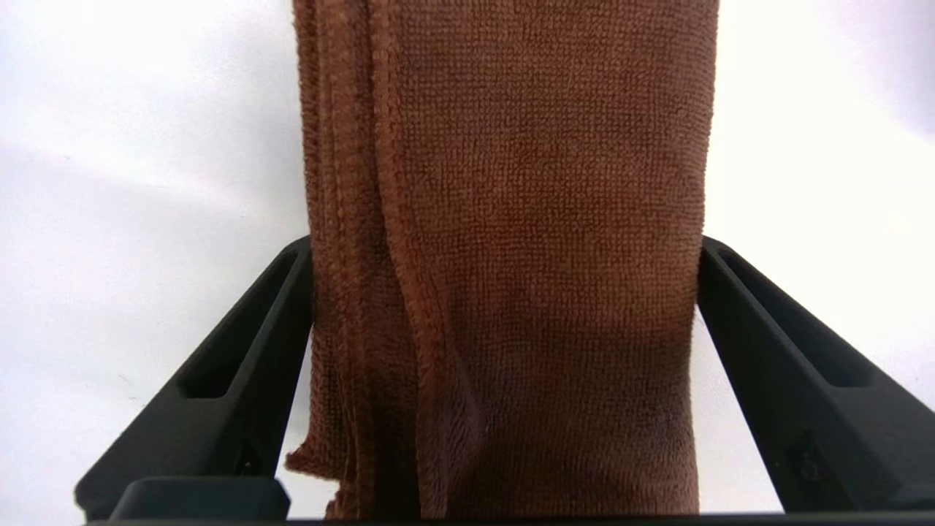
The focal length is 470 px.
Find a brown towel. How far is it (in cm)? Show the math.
Position in the image: (508, 115)
Edges: (314, 255), (697, 261)
Span in pixels = √((697 − 314)² + (261 − 255)²) = 383 px
Actual span ≈ 8.0 cm
Distance from the camera = focal length × actual span / span in pixels = 470 × 8.0 / 383 = 9.8 cm
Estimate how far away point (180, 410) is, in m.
0.07
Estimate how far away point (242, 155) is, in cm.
14.5
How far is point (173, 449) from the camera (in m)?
0.07
